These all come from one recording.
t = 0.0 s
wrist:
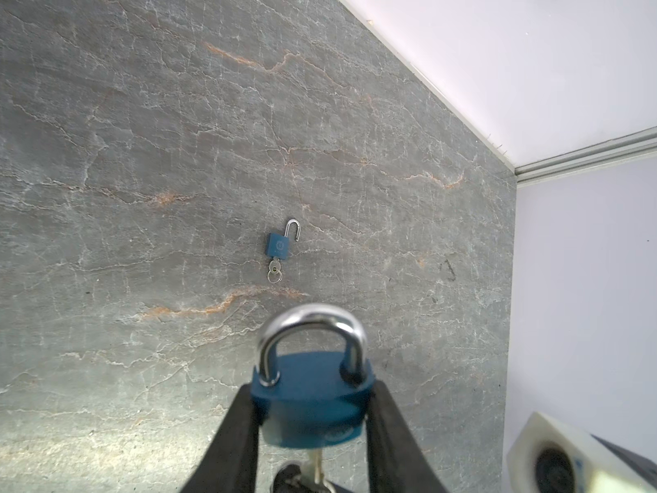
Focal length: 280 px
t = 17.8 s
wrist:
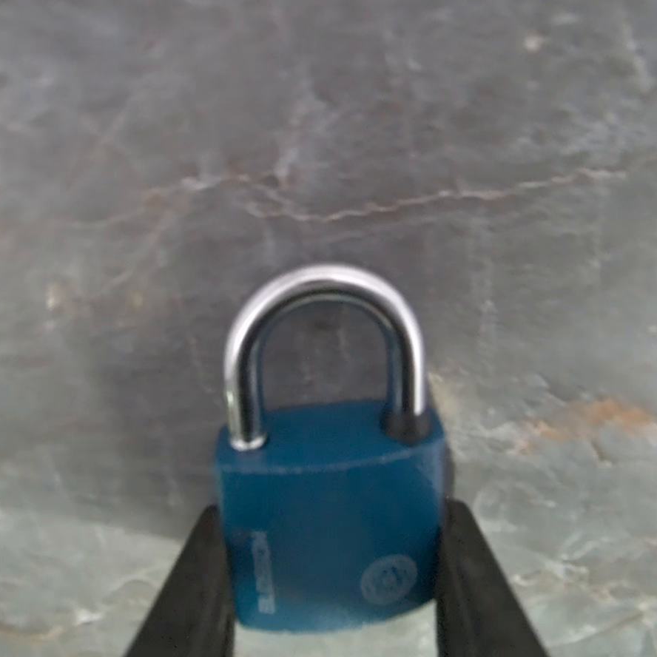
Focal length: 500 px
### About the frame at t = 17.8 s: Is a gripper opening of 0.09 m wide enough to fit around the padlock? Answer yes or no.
Yes

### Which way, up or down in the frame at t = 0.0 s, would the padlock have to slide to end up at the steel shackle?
up

